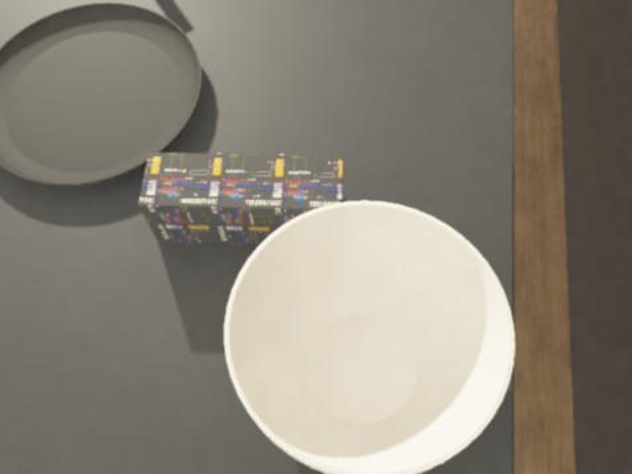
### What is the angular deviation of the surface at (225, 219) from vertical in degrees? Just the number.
0

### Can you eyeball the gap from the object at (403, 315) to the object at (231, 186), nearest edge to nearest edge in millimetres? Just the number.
16

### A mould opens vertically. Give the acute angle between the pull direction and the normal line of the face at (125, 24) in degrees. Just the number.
24

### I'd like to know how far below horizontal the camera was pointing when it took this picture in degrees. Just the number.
63

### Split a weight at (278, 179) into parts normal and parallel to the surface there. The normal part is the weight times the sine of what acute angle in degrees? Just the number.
90

